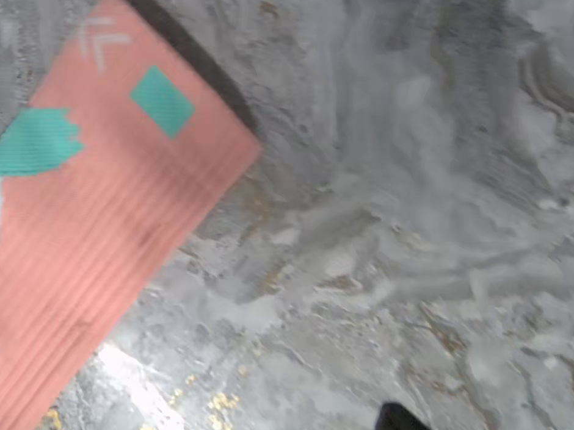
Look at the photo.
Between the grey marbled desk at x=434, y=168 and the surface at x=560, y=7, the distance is 3.1 inches.
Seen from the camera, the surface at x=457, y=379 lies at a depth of 8.0 inches.
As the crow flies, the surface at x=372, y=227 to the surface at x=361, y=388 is 2.6 inches.
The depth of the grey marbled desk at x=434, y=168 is 7.5 inches.
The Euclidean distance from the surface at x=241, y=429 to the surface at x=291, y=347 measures 1.6 inches.
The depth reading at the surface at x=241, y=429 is 7.2 inches.
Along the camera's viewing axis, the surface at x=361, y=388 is 7.7 inches out.
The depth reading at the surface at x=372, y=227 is 7.4 inches.
